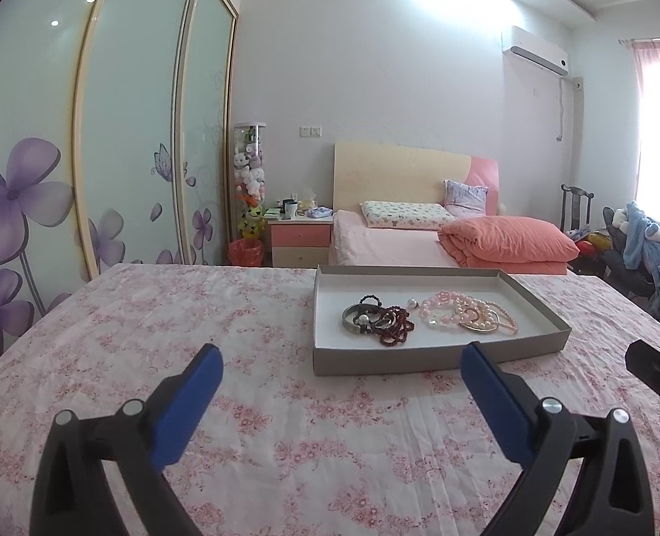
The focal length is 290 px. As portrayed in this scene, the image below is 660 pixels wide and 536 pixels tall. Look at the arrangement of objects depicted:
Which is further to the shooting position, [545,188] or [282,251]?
[545,188]

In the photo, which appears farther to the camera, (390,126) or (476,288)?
(390,126)

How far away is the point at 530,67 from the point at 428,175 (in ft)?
5.748

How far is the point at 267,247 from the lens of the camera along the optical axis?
7.195 feet

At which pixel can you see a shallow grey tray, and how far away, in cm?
(437, 360), 26.4 cm

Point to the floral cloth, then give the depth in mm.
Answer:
(132, 327), 315 mm

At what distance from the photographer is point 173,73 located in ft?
3.648

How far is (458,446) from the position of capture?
183 millimetres

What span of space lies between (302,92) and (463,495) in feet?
8.007

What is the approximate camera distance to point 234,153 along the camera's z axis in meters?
1.966

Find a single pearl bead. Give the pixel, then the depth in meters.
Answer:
[413,303], 0.390 meters

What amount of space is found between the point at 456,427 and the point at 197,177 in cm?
186.3

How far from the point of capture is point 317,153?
2187 millimetres

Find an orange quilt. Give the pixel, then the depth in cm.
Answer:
[502,242], 116.7 cm

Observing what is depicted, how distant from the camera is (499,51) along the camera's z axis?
70.48 inches

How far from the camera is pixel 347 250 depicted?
1529 mm

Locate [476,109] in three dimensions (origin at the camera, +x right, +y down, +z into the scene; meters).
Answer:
(1.282, -1.413, 2.038)

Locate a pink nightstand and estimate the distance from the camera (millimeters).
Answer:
(300,240), 2080 millimeters

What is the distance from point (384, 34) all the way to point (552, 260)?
2.132 m

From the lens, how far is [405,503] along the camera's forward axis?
142 millimetres

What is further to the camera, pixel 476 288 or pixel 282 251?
pixel 282 251

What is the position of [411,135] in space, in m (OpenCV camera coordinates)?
(0.665, -1.101, 2.142)
